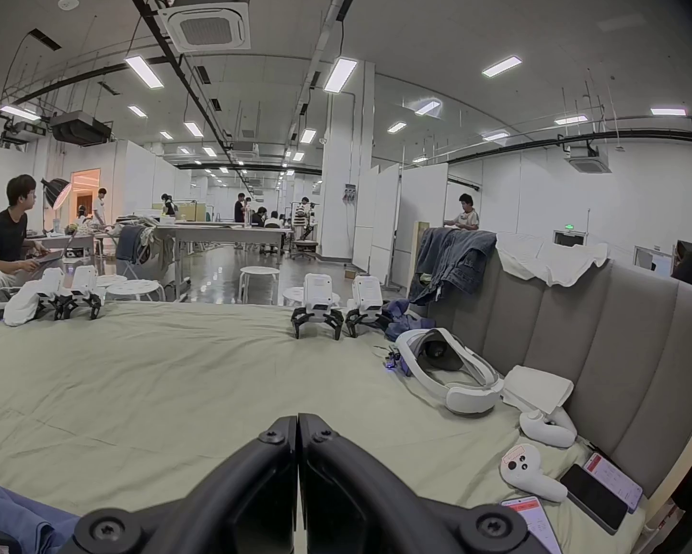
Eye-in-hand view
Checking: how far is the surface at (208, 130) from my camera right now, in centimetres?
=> 648 centimetres
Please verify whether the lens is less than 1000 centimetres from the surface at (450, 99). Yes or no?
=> yes
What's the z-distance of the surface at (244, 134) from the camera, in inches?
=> 273 inches
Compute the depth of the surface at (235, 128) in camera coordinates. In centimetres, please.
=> 677 centimetres
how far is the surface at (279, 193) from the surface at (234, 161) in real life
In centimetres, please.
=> 162 centimetres
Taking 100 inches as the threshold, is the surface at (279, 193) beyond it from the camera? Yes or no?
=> yes
